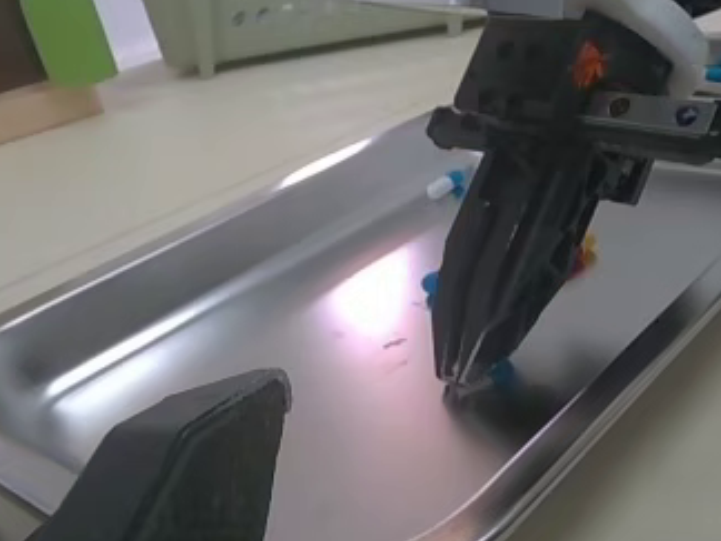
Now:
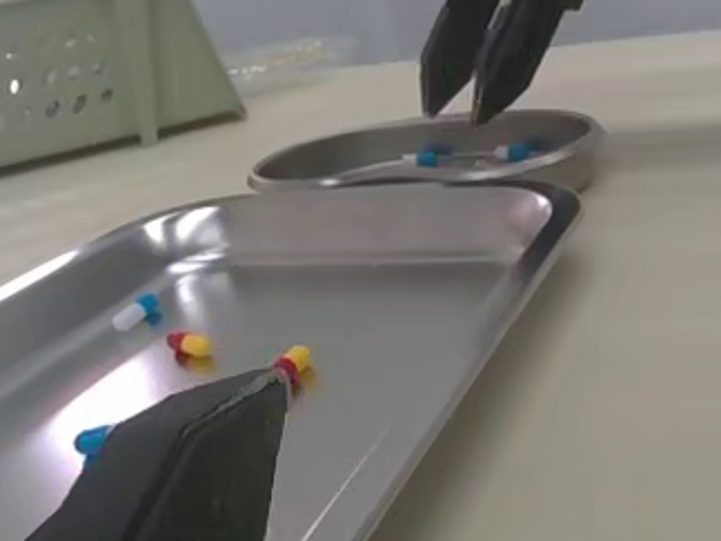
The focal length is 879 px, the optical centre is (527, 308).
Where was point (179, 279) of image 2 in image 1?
hidden
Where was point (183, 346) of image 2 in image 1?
hidden
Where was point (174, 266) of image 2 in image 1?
hidden
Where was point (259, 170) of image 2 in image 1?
hidden
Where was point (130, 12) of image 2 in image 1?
out of view
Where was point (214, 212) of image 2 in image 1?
hidden
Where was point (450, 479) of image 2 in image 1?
[708, 369]
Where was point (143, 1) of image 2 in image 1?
out of view
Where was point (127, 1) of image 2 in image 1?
out of view
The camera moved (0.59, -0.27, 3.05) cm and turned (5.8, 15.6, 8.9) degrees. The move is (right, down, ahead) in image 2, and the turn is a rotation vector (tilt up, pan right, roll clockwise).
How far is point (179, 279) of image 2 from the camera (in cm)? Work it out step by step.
Match in image 1: hidden, so can't triangulate
Depth ~ 36.9 cm
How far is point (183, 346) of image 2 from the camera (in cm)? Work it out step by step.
Match in image 1: hidden, so can't triangulate
Depth ~ 29.4 cm
